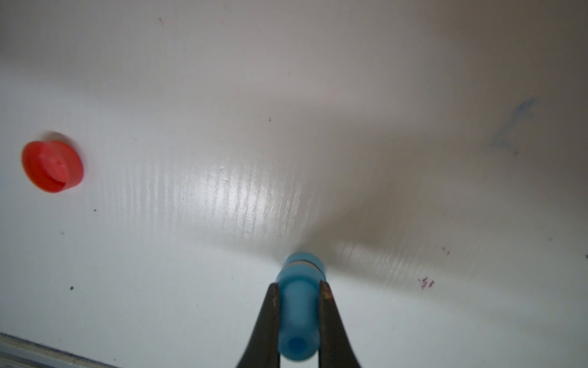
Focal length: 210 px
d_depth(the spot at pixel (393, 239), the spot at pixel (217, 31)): 0.020 metres
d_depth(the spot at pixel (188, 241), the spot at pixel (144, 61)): 0.022 metres
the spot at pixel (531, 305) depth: 0.117 metres
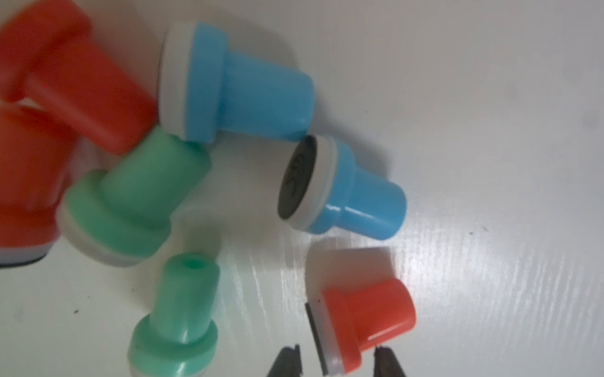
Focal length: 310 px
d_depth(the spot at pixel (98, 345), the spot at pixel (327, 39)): 0.043 metres
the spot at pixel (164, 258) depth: 0.117 metres
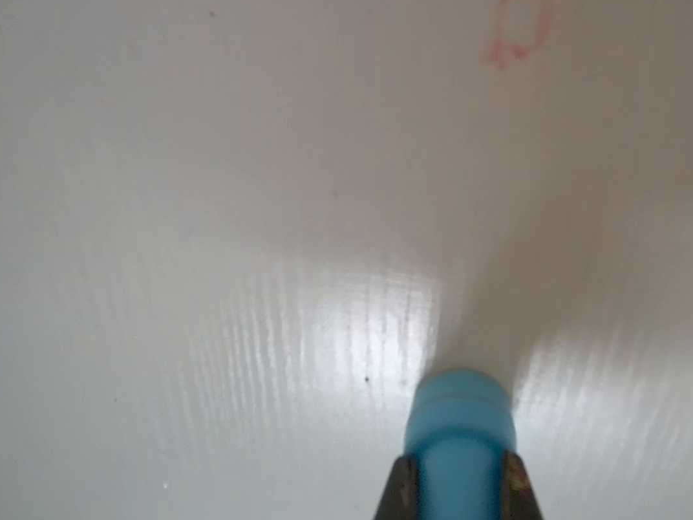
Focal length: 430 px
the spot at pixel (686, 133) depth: 0.068 metres
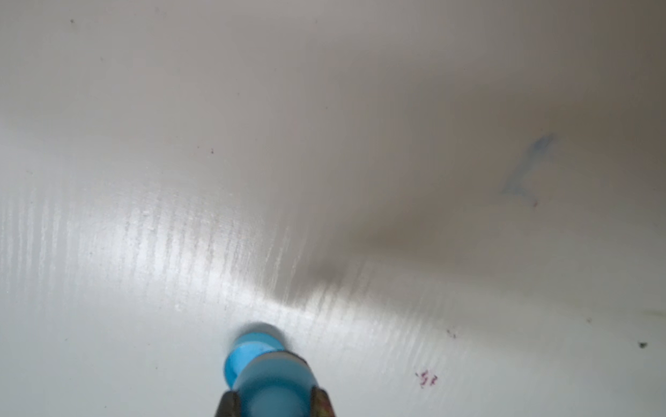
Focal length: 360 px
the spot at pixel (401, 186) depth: 0.138 metres
